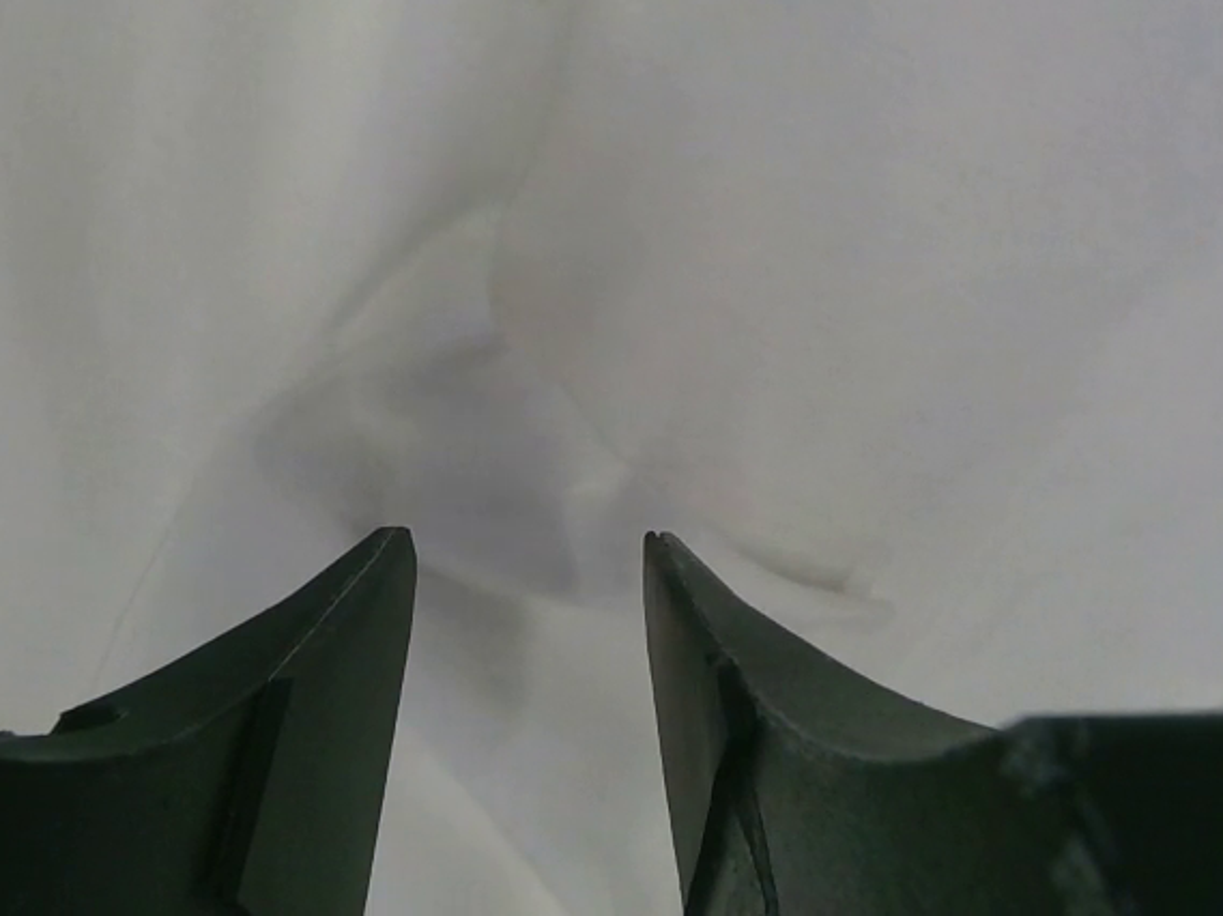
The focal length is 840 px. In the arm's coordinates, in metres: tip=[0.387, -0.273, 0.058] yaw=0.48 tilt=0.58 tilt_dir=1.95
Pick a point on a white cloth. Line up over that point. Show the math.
White cloth: at (527, 222)
Spot straight below the gripper: (520, 464)
Offset right in the image ≈ 0.001 m
Offset up in the image ≈ 0.054 m
Image right, in the arm's axes = (cos(yaw), sin(yaw)) = (cos(0.48), sin(0.48)) = (0.887, 0.462)
Image up, in the arm's axes = (-sin(yaw), cos(yaw)) = (-0.462, 0.887)
Move = offset right * image right + offset up * image up = 0.001 * (0.887, 0.462) + 0.054 * (-0.462, 0.887) = (-0.024, 0.048) m
Target = tip + move = (0.387, -0.273) + (-0.024, 0.048) = (0.363, -0.225) m
Length of the move = sqrt((-0.024)^2 + 0.048^2) = 0.054 m
Lined up before moving (within 0.02 m)? 0.054 >= 0.02, so no
